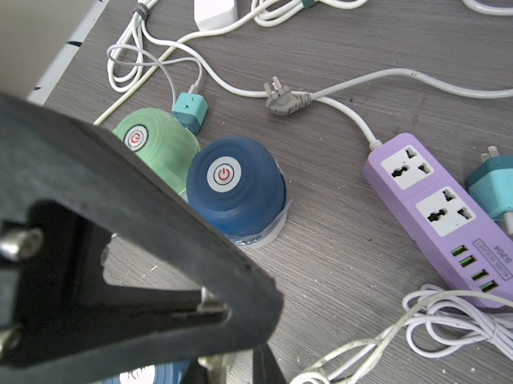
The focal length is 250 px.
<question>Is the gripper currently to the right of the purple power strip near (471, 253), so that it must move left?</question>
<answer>No</answer>
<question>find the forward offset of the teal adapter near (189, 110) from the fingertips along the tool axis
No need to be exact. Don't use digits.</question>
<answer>Thirty centimetres</answer>
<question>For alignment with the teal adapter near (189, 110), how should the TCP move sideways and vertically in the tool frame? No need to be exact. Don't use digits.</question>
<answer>Left by seven centimetres / up by five centimetres</answer>
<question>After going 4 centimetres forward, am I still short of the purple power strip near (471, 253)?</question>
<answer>Yes</answer>
